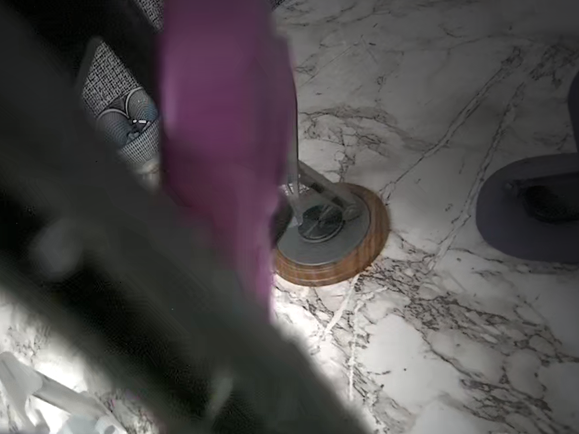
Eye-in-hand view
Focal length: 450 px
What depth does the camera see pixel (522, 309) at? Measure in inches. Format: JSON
{"value_in": 11.6}
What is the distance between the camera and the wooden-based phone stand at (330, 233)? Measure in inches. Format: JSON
{"value_in": 14.2}
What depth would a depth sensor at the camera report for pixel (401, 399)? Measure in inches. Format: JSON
{"value_in": 10.9}
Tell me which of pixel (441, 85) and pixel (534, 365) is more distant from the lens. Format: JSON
{"value": "pixel (441, 85)"}
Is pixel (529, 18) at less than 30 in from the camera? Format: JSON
{"value": true}
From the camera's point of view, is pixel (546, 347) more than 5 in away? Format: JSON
{"value": true}
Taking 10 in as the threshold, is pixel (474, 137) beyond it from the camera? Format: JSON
{"value": true}
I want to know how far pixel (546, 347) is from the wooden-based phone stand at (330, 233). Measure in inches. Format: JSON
{"value_in": 5.7}
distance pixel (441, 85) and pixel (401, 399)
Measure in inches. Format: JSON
{"value_in": 10.6}
